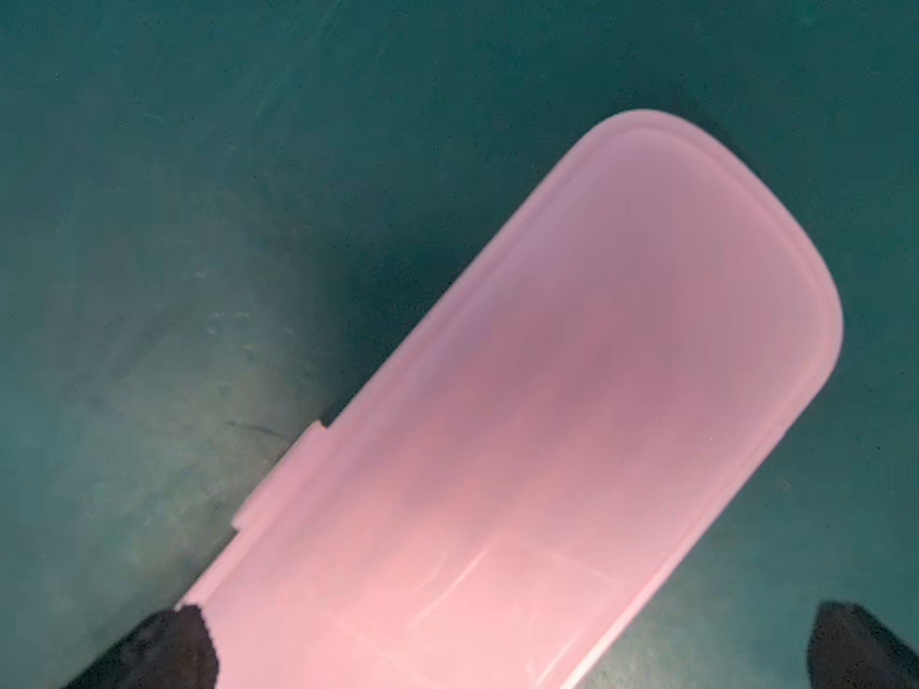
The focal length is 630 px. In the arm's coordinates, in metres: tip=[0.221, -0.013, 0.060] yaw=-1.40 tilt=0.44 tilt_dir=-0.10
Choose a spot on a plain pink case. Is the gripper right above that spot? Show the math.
Plain pink case: at (548, 430)
Spot straight below the gripper: (486, 494)
Offset right in the picture: about 0.014 m
Offset up in the picture: about 0.013 m
Picture right, in the arm's axes = (cos(yaw), sin(yaw)) = (cos(-1.40), sin(-1.40)) = (0.170, -0.985)
Picture up, in the arm's axes = (-sin(yaw), cos(yaw)) = (0.985, 0.170)
Move = offset right * picture right + offset up * picture up = 0.014 * (0.170, -0.985) + 0.013 * (0.985, 0.170) = (0.015, -0.012) m
New position = tip + move = (0.221, -0.013) + (0.015, -0.012) = (0.236, -0.025) m
Length of the move = sqrt(0.015^2 + (-0.012)^2) = 0.019 m
Lined up (within 0.02 m)? 0.019 < 0.02, so yes
